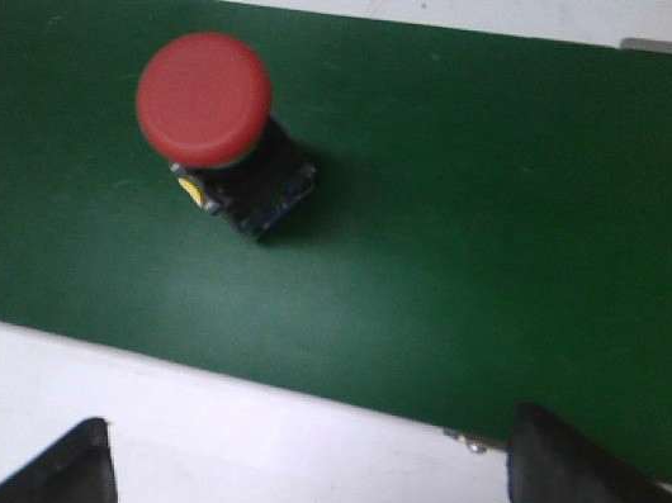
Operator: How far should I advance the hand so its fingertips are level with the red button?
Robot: Looks like 0.069 metres.
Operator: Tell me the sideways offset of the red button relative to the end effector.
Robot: Roughly 0.029 metres to the left.
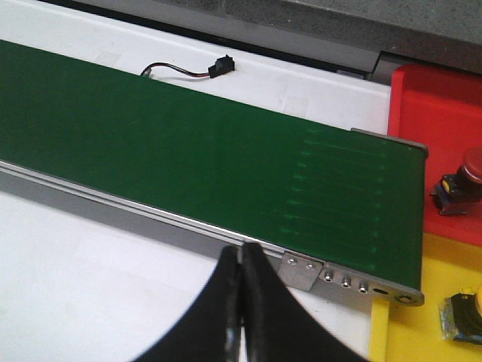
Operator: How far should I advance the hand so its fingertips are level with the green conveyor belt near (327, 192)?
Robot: Looks like 0.214 metres.
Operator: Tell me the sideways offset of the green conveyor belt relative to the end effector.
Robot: Roughly 0.077 metres to the right.
